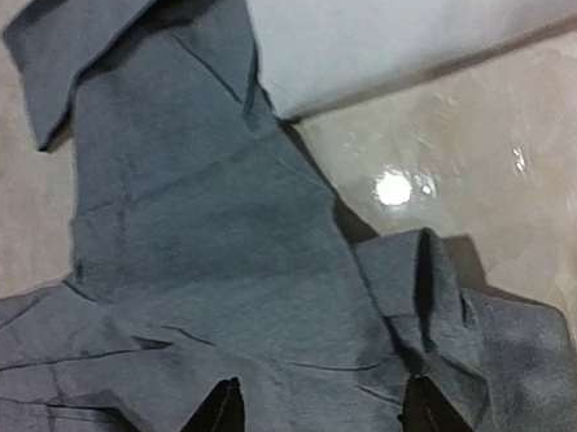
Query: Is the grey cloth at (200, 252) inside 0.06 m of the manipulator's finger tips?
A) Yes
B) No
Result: B) No
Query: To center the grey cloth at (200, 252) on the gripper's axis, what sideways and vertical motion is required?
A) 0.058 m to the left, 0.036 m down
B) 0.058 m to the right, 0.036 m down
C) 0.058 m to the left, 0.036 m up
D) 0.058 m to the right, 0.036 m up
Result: A) 0.058 m to the left, 0.036 m down
